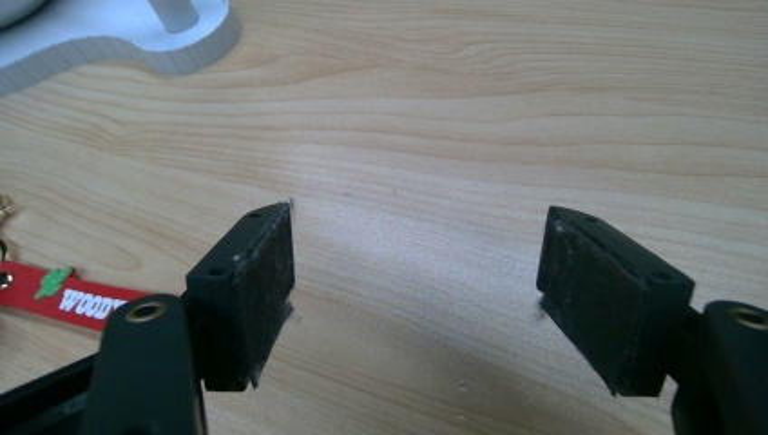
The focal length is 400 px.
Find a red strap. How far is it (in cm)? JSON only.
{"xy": [51, 294], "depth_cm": 15.2}
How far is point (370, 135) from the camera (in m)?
0.179
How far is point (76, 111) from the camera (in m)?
0.212
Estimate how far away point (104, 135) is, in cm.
20.0
